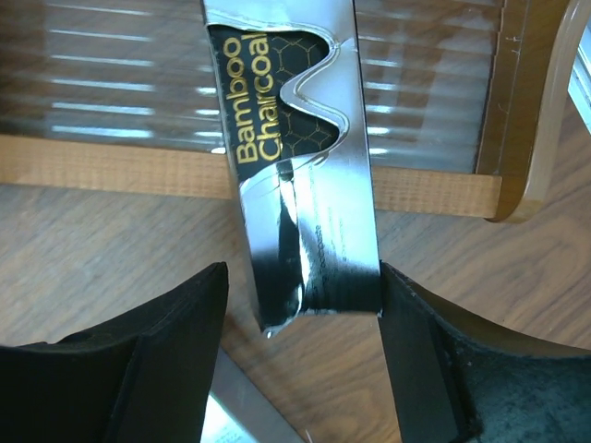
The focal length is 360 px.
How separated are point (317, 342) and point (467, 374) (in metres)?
0.14

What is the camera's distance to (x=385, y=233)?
0.19m

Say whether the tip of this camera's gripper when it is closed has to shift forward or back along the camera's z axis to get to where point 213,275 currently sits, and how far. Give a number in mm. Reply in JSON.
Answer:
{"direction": "back", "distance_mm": 20}

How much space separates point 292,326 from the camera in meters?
0.20

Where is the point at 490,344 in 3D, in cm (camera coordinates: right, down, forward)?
(3.5, 2.2, 6.7)

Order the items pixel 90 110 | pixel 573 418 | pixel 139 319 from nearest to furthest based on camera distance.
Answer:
pixel 573 418 < pixel 139 319 < pixel 90 110

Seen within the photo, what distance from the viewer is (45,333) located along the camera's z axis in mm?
188

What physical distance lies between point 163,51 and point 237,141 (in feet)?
0.27

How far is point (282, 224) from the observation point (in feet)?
0.39

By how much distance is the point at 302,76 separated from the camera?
0.11 meters

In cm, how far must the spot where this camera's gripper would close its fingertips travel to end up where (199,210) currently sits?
6.5

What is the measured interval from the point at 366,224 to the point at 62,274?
158 millimetres

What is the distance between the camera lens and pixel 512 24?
0.16 metres

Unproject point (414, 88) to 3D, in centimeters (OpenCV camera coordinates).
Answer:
(5.3, -6.7, 17.3)

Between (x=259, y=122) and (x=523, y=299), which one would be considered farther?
(x=523, y=299)

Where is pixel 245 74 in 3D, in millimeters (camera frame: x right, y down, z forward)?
(-18, -47, 112)

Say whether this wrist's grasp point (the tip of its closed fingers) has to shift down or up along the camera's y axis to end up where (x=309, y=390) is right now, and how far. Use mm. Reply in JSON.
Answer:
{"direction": "down", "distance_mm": 76}

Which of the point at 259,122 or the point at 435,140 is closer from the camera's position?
the point at 259,122

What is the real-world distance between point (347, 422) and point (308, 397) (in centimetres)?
2.9

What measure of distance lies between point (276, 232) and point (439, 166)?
0.10 metres

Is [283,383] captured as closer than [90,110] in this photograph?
No

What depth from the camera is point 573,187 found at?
0.641ft

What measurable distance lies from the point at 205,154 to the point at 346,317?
0.11 m

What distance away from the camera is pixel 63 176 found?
5.98 inches

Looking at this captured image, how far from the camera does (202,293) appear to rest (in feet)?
0.38

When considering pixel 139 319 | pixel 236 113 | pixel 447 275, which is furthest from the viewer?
pixel 447 275

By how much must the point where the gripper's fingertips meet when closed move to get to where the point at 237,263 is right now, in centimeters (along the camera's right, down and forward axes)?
(-3.2, 0.1, 4.0)
